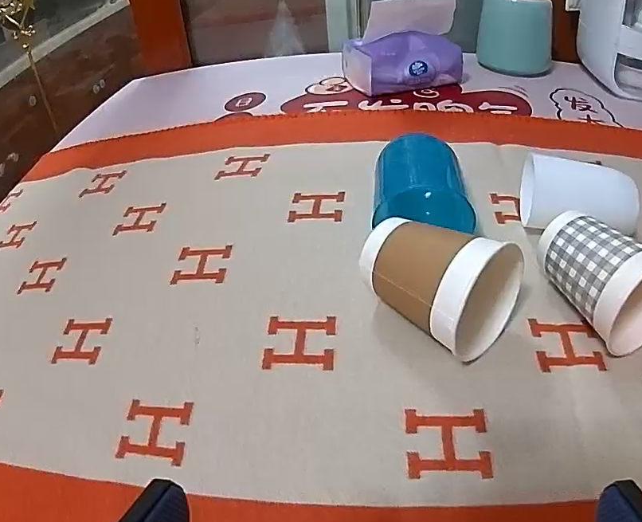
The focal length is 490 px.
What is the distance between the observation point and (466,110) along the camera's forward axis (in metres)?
0.552

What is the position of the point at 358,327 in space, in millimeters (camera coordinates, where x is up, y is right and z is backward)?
(-43, 24, -313)

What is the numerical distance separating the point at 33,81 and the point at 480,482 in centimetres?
178.9

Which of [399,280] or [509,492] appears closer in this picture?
[509,492]

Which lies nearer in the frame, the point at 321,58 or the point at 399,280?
the point at 399,280

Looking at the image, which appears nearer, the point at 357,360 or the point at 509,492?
the point at 509,492

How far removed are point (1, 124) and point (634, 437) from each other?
171.8 cm

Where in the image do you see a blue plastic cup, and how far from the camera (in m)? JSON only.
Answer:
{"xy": [420, 194], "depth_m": 0.326}

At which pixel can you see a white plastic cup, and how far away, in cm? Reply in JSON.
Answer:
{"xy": [578, 194], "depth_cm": 32.7}

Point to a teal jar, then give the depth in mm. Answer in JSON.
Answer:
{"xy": [514, 30], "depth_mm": 599}

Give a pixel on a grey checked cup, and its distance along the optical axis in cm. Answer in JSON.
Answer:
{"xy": [610, 283], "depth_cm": 24.6}

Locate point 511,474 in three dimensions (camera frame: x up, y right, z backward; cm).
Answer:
(-10.9, 9.8, -22.3)

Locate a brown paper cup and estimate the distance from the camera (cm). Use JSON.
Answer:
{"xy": [443, 291], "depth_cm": 25.7}

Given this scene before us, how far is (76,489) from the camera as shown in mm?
246

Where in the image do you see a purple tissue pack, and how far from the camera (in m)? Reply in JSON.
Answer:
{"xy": [403, 62], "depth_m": 0.582}

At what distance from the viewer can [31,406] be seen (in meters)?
0.298

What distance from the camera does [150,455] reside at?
0.852ft

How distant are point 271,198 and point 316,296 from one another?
0.135 metres

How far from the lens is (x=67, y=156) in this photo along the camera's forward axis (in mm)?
608

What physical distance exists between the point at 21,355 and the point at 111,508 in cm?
17.2

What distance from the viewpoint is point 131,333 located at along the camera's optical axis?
1.105 ft

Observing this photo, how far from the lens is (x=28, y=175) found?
595 mm

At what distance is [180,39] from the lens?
0.791m
